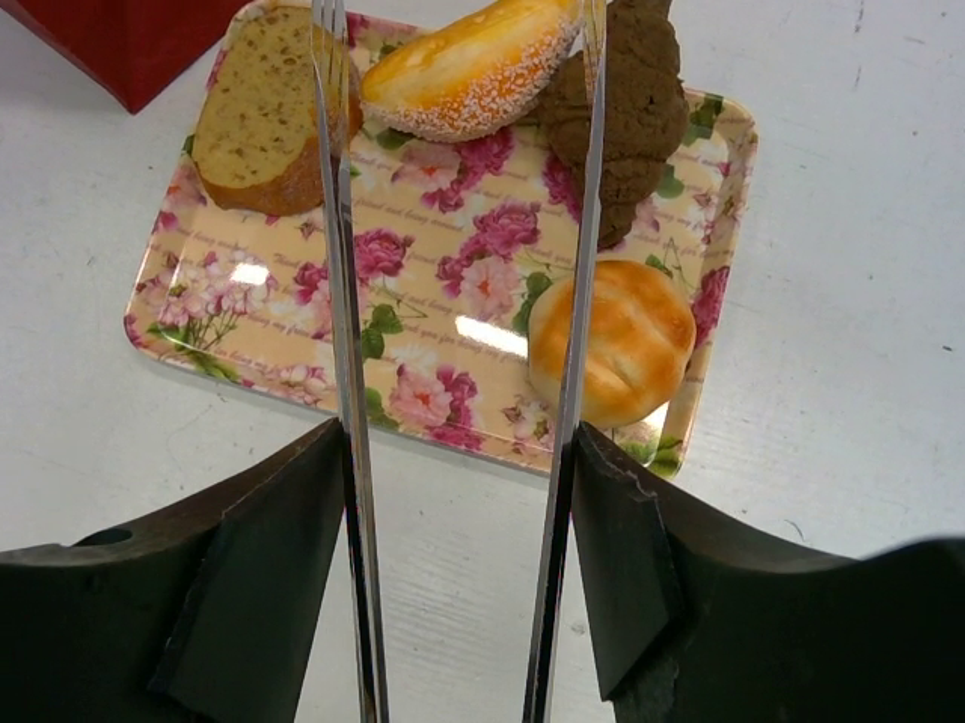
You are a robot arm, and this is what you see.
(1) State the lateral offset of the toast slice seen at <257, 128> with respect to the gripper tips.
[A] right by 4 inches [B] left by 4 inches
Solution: [B] left by 4 inches
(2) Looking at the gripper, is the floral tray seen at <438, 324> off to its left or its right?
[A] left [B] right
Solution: [A] left
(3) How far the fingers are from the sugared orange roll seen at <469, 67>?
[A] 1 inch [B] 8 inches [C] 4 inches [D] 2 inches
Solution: [B] 8 inches
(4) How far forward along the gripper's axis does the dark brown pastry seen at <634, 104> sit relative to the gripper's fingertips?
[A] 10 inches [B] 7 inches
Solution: [B] 7 inches
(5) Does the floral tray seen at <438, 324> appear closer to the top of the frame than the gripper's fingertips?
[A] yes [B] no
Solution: [A] yes
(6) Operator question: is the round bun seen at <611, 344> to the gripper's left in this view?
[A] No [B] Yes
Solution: [A] No
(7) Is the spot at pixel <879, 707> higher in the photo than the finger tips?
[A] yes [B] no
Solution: [B] no
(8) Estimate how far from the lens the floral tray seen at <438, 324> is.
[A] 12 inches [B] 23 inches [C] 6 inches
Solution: [A] 12 inches
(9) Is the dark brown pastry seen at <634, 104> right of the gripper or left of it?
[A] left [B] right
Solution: [B] right
